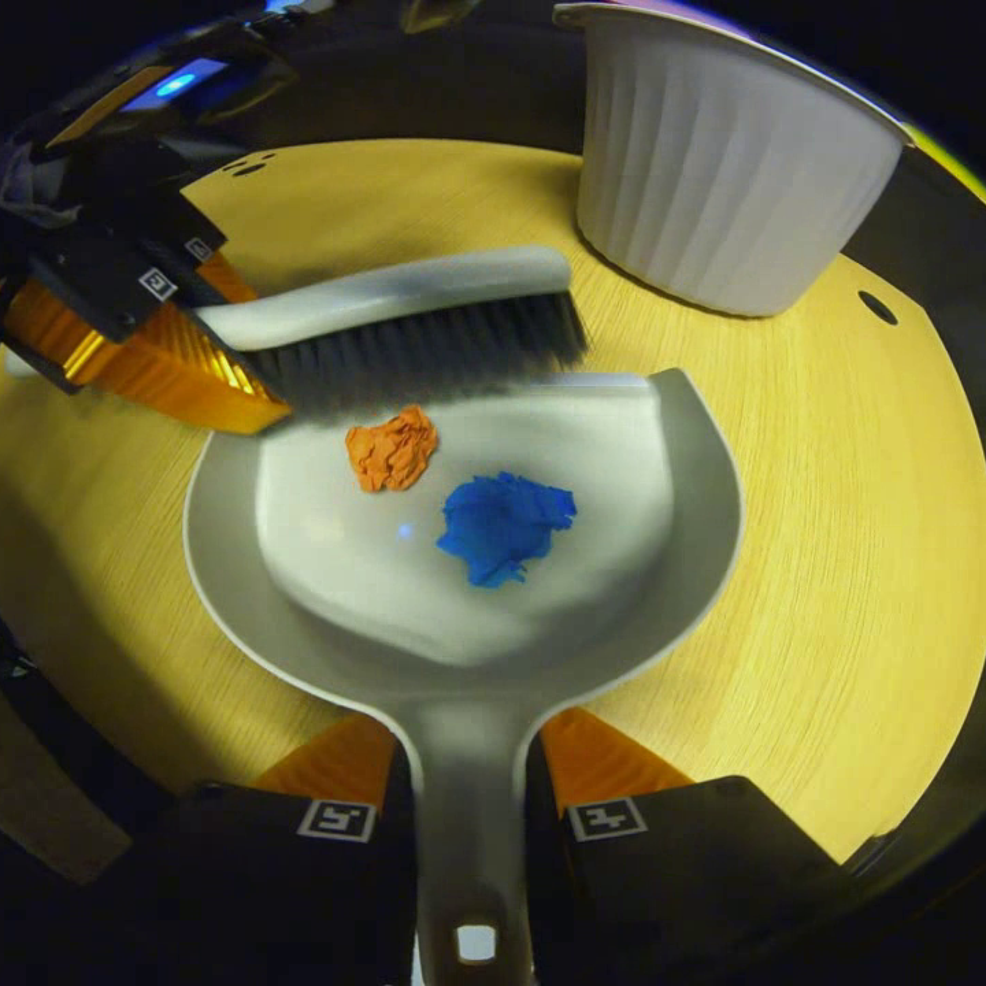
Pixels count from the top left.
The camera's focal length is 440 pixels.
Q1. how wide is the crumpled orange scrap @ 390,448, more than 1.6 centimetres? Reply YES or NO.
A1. YES.

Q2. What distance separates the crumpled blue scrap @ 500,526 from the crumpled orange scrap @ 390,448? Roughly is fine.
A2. 6 centimetres.

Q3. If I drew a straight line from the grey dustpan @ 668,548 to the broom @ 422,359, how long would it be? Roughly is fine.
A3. 12 centimetres.

